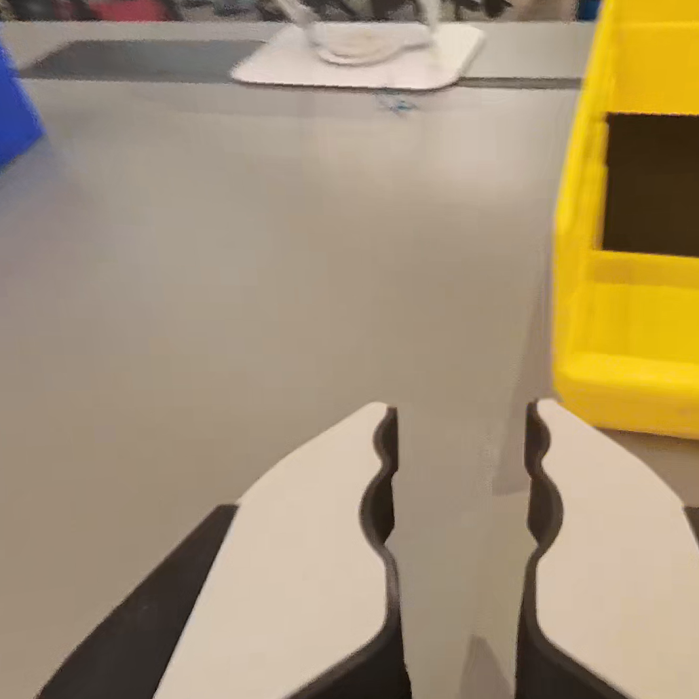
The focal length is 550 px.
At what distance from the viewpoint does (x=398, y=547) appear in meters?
0.207

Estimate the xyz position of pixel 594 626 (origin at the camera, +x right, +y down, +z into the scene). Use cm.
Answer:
(3.2, 3.6, 6.1)

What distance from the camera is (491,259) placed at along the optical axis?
13.26 inches

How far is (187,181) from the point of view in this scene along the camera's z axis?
48.2 centimetres

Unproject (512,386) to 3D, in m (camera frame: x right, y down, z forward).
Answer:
(0.082, 0.019, 0.257)

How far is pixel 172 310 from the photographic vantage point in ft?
1.179

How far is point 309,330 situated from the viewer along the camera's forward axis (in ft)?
1.050

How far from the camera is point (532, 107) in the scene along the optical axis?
48.2 cm

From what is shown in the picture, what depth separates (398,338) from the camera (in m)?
0.301

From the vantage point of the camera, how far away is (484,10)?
184.1 cm

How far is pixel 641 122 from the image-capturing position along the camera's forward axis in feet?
0.851

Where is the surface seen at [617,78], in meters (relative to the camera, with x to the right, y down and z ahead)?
(0.184, -0.176, 0.369)
